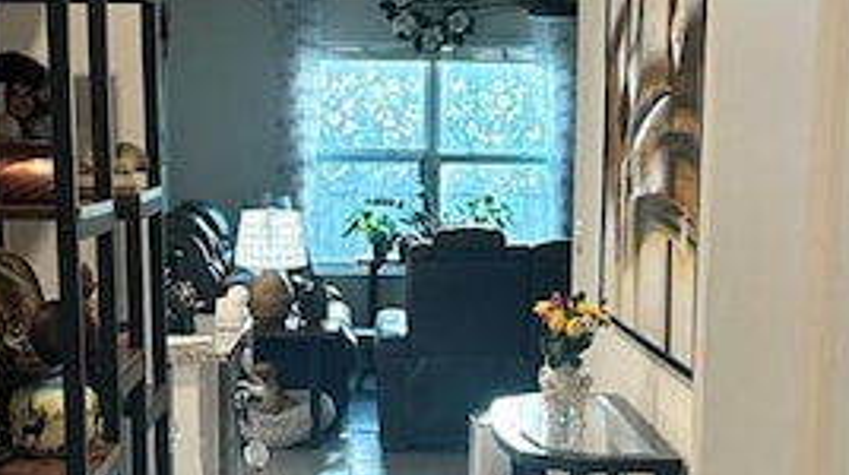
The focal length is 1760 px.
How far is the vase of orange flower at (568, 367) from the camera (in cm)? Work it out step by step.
Edges: (560, 294), (569, 439)
True size ~ 40.7 cm
Size in the image = sqrt((569 - 560)**2 + (439 - 294)**2) = 145 px
Distance from the camera = focal length * true size / size in the image = 1760 * 40.7 / 145 = 494.0 cm
